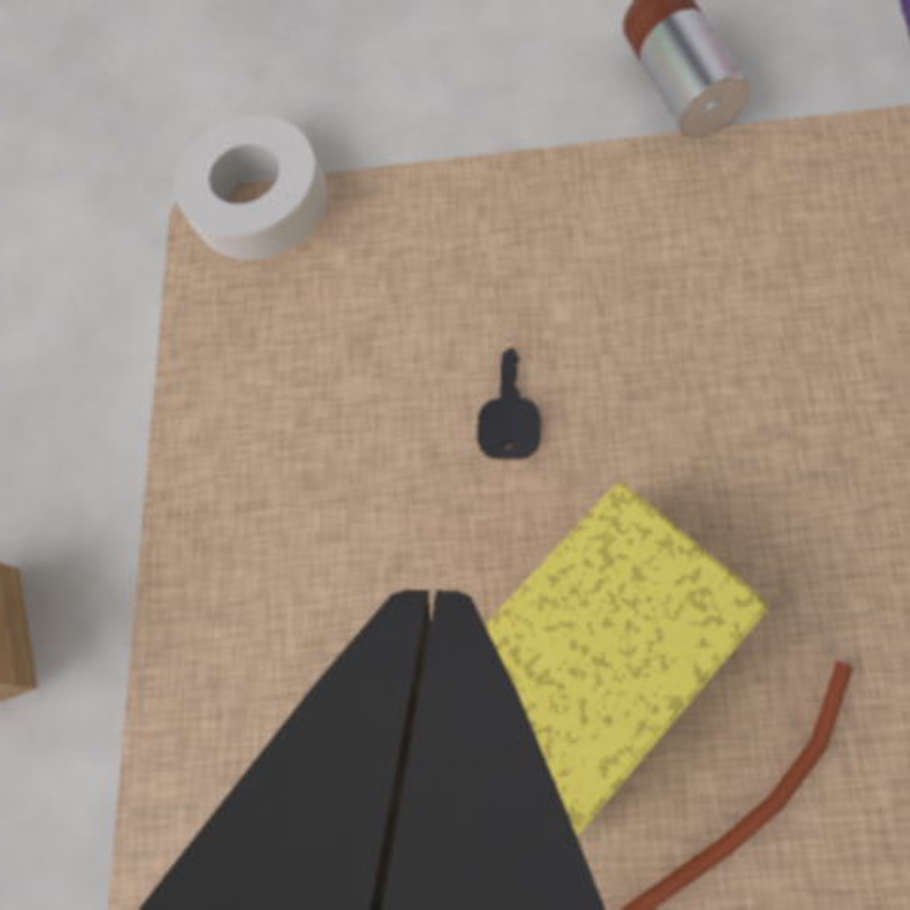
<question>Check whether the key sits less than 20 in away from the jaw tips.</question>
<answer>yes</answer>
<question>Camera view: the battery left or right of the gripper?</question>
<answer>right</answer>
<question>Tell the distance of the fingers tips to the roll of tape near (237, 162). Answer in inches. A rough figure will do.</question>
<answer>14 in</answer>
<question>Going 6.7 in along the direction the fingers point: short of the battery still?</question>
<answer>yes</answer>
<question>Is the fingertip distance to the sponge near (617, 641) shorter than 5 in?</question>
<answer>no</answer>
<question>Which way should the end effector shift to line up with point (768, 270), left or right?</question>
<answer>right</answer>
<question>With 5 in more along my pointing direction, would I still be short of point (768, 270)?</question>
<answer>yes</answer>
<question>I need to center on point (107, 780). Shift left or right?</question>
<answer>left</answer>
